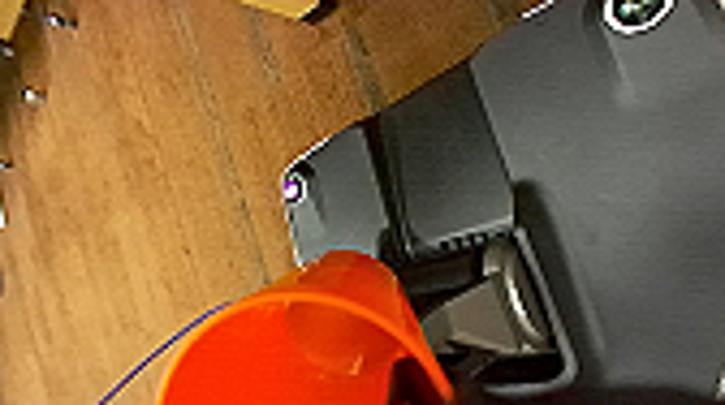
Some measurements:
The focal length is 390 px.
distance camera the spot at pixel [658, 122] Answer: Looking through the camera, the spot at pixel [658, 122] is about 15.1 in away.
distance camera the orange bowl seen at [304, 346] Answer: Looking through the camera, the orange bowl seen at [304, 346] is about 6.8 in away.
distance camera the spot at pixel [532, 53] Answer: Looking through the camera, the spot at pixel [532, 53] is about 17.6 in away.
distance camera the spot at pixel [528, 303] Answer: Looking through the camera, the spot at pixel [528, 303] is about 16.1 in away.
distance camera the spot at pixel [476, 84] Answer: Looking through the camera, the spot at pixel [476, 84] is about 19.4 in away.
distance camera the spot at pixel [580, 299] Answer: Looking through the camera, the spot at pixel [580, 299] is about 16.5 in away.
